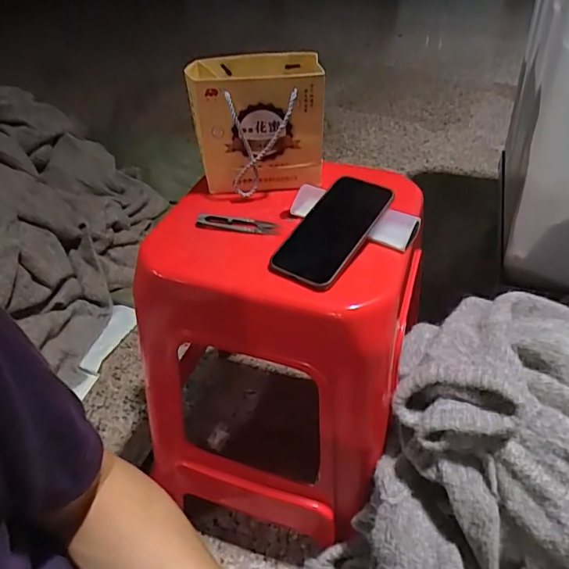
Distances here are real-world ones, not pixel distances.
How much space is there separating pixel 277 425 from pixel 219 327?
0.450 m

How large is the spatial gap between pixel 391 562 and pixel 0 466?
0.476m

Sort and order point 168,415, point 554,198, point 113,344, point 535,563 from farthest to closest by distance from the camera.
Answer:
point 113,344 > point 554,198 > point 168,415 > point 535,563

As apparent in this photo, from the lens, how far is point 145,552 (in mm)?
348

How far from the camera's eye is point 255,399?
38.12 inches

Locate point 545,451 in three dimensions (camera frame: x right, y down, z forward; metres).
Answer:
(0.269, 0.172, 0.503)

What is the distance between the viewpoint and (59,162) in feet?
4.177

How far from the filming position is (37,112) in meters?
1.264

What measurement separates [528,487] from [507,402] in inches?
3.39

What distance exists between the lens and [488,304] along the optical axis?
639 mm

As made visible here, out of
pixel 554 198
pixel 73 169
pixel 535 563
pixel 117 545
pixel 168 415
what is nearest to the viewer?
pixel 117 545

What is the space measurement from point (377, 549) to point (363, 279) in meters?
0.326

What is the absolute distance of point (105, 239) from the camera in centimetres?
117.9

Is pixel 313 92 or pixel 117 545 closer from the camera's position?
pixel 117 545

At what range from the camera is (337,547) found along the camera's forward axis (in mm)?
669

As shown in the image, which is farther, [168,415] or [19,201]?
[19,201]

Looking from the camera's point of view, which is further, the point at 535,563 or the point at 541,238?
the point at 541,238

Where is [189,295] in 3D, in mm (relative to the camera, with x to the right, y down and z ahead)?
(-104, 12, 532)

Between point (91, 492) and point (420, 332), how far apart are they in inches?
17.88

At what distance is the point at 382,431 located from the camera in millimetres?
601

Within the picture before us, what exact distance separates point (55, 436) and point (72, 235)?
93.1cm

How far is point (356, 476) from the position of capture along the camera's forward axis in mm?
619

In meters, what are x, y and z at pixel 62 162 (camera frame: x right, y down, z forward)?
(-0.581, -0.318, 1.274)
